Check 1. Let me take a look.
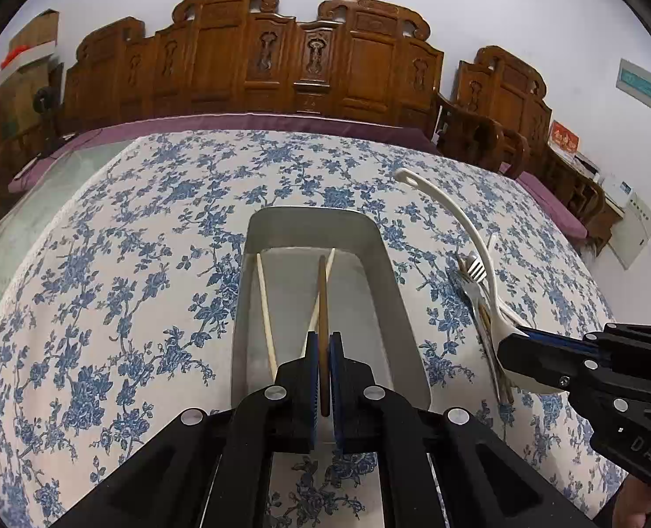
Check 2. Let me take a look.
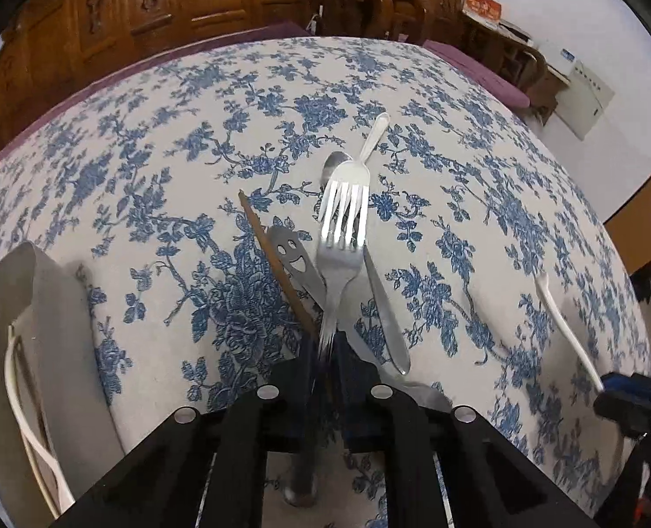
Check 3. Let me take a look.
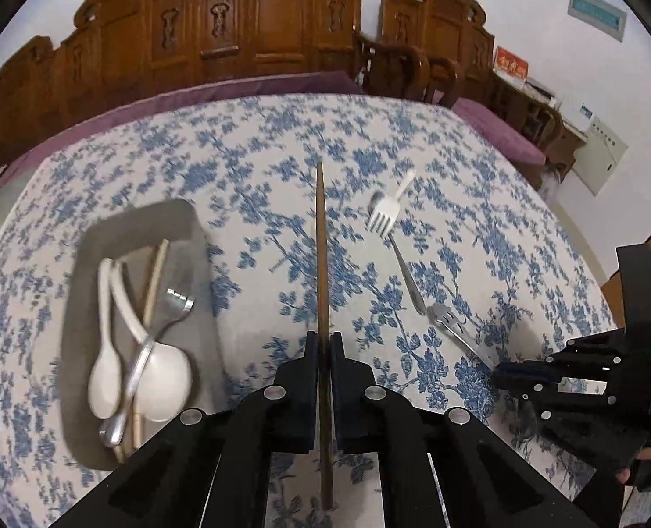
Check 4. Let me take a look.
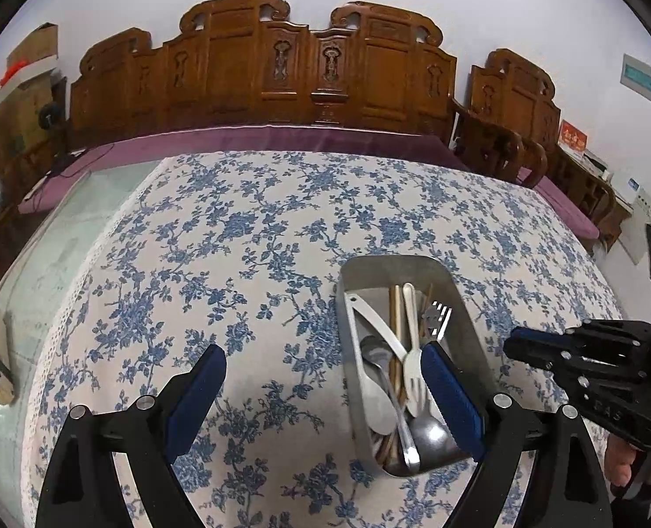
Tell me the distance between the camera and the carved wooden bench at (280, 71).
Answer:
It's 95.2 centimetres away.
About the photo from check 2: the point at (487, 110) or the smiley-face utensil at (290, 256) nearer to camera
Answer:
Closer: the smiley-face utensil at (290, 256)
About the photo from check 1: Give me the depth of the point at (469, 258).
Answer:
Roughly 32.5 centimetres from the viewpoint.
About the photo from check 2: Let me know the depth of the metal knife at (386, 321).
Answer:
About 14.1 centimetres from the camera.
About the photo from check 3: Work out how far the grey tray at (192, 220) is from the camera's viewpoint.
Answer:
21.6 centimetres or so.
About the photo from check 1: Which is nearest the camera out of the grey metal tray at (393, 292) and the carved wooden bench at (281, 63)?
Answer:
The grey metal tray is closer to the camera.
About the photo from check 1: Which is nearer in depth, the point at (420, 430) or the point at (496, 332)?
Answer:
The point at (420, 430) is nearer.
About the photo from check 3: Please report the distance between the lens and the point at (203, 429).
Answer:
Roughly 6.2 centimetres.
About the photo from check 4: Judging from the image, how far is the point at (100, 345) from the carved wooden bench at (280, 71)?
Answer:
About 119.3 centimetres apart.
